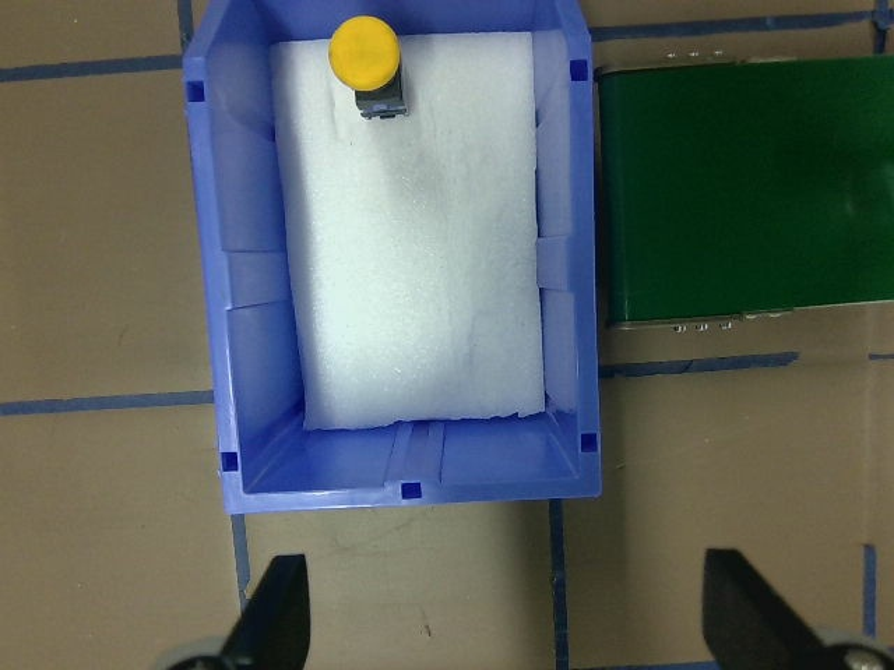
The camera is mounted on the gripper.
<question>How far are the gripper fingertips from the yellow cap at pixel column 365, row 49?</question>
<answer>approx. 28.4 centimetres</answer>
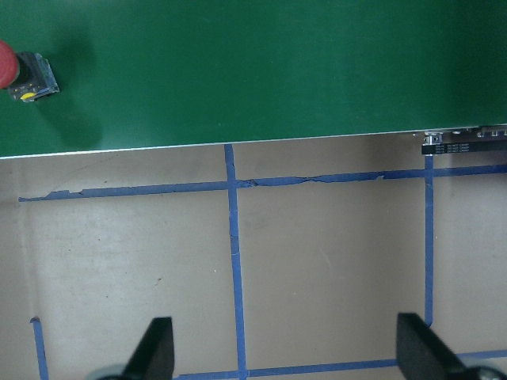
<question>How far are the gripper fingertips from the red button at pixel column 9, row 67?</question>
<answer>approx. 29.3 centimetres</answer>
